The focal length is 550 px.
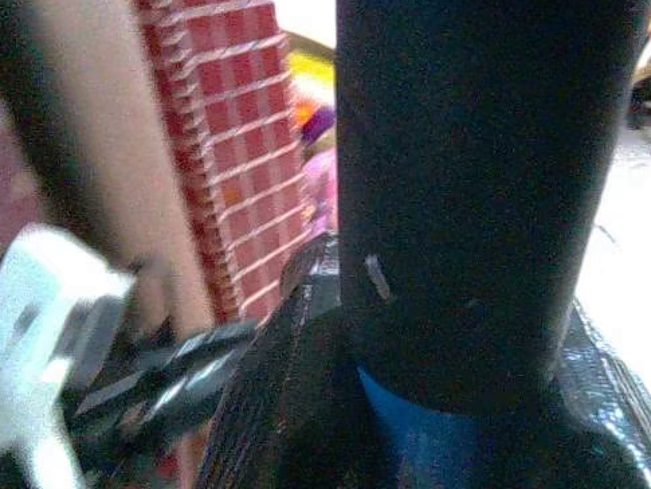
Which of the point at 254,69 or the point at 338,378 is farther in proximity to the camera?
the point at 254,69

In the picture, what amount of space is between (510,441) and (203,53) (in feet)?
2.166

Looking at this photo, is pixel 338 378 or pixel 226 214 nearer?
pixel 338 378

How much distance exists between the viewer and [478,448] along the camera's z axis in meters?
0.063

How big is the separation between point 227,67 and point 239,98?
43mm

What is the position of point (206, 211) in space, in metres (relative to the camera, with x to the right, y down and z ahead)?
(-0.156, -0.044, 0.730)

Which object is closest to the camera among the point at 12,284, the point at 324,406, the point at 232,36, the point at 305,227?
the point at 324,406

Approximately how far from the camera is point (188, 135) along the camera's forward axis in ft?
2.217

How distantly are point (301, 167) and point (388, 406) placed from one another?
0.776m

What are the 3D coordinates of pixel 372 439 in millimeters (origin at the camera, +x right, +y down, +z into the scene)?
(6, 23, 65)

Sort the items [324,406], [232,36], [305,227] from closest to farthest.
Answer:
[324,406] → [232,36] → [305,227]

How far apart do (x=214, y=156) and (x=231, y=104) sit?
0.232 ft

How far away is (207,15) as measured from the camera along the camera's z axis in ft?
2.096

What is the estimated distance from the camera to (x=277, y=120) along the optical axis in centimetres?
76.7

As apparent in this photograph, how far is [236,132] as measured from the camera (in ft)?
2.372

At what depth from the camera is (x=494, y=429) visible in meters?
0.061

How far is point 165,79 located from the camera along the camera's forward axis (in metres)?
0.647

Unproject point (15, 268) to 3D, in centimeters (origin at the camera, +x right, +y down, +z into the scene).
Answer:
(-10.5, 0.8, 19.3)

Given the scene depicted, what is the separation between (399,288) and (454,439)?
0.067ft

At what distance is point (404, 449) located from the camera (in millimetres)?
64

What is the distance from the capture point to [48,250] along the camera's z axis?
194 millimetres

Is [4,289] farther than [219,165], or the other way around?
[219,165]

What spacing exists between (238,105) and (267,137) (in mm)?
70
